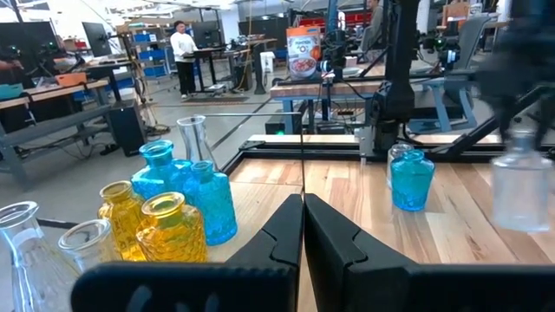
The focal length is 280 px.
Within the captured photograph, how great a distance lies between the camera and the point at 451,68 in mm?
1587

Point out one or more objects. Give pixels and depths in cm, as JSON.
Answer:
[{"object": "printed box", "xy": [303, 53], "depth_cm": 177.1}]

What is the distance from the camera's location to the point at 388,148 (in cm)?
65.9

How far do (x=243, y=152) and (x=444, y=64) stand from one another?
1397 mm

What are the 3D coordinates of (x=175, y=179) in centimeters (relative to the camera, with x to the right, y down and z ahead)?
(-14.0, 2.8, 38.0)

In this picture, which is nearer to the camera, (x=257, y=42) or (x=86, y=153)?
(x=86, y=153)

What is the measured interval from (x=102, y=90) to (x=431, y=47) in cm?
365.0

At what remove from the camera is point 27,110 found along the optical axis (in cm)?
299.3

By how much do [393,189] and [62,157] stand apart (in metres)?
4.084

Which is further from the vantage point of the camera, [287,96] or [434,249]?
[287,96]

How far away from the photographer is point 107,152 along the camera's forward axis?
3427 millimetres

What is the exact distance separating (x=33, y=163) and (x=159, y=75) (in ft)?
8.788

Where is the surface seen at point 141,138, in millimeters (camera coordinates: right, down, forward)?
(-1652, -248, 3364)

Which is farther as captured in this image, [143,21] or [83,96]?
[143,21]

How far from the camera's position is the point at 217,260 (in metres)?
0.359

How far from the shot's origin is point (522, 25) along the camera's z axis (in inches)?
11.74

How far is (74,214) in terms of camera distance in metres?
2.205

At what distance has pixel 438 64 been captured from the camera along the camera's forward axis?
172.3 cm
